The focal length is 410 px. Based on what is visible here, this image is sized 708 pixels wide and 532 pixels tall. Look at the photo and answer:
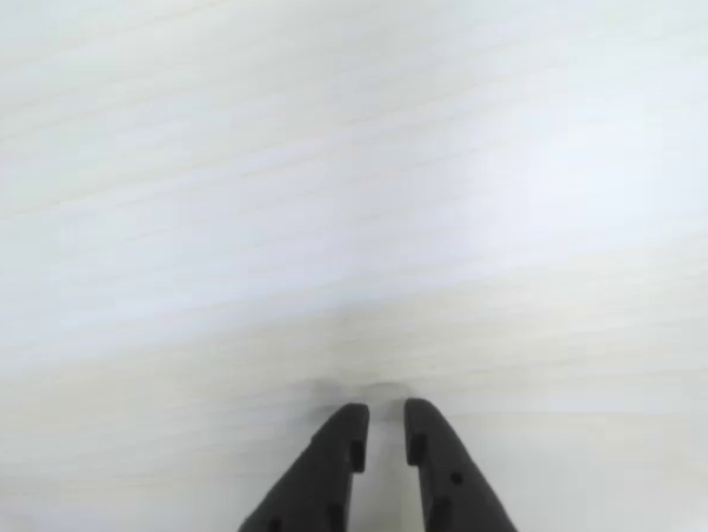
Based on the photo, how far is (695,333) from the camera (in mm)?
119

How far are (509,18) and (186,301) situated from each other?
12.9cm

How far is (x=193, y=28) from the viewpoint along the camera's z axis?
0.135 metres

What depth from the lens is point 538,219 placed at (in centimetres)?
12.2

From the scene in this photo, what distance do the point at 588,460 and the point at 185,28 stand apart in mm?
183

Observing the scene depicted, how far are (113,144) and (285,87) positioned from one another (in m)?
0.060

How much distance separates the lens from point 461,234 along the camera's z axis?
125 mm

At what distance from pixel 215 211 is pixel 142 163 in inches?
1.18

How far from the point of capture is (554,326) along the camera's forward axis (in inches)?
4.81

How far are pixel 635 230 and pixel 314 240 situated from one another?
0.301ft

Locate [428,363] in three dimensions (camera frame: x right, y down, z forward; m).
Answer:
(0.023, 0.030, 0.125)

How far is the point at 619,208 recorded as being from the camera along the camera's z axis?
0.122m

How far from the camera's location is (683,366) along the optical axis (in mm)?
119

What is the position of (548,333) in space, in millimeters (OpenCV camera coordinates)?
(57, 20, 122)

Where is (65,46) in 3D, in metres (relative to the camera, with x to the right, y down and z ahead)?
(-0.100, -0.076, 0.140)

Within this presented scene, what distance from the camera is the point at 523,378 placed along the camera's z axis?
0.122 m

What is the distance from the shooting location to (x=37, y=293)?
13.5 centimetres

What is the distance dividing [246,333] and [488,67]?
10.8 cm
